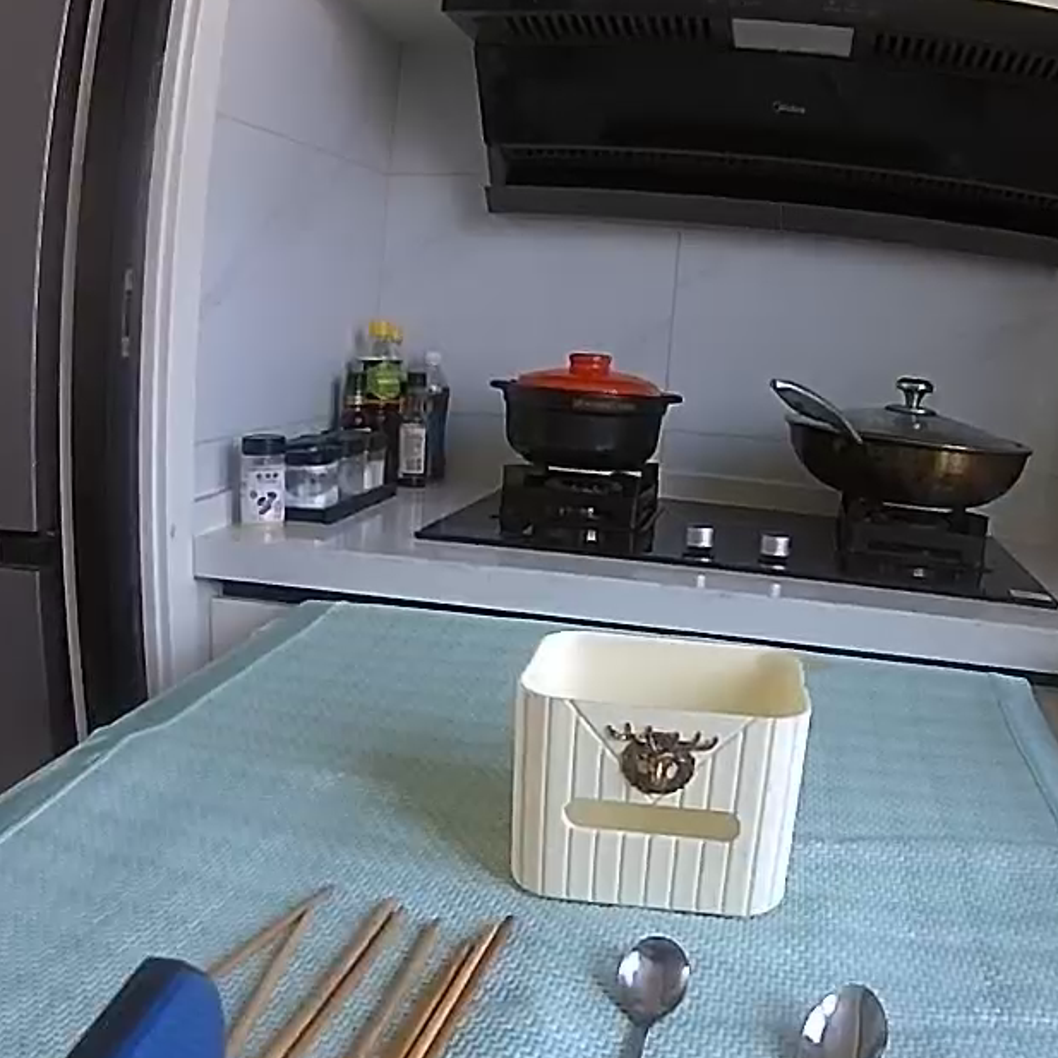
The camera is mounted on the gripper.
Q: Which one is more in the foreground, the red-lidded pot at (589,412) or the metal spoon at (846,1033)?
A: The metal spoon
Q: I'm wondering whether the red-lidded pot at (589,412) is less wide than 10 cm. True or false?
A: False
